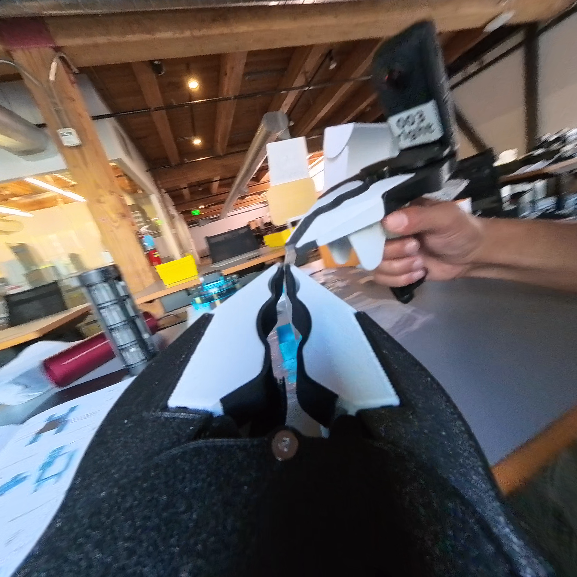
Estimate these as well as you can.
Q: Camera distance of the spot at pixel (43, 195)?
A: The spot at pixel (43, 195) appears at a camera distance of 3.35 meters.
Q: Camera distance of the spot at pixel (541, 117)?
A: The spot at pixel (541, 117) appears at a camera distance of 4.56 meters.
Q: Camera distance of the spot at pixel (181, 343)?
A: The spot at pixel (181, 343) appears at a camera distance of 0.08 meters.
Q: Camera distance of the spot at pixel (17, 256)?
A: The spot at pixel (17, 256) appears at a camera distance of 3.34 meters.
